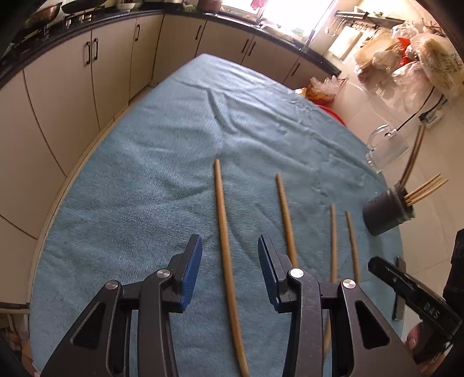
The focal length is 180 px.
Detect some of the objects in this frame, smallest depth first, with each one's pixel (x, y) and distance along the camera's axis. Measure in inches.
- wooden chopstick: [234, 317]; 5.1 in
- blue tablecloth: [136, 204]; 5.9 in
- wooden chopstick: [291, 246]; 7.3 in
- wooden chopstick: [333, 277]; 7.4 in
- wooden chopstick: [357, 272]; 8.1 in
- clear plastic bag: [330, 87]; 36.3 in

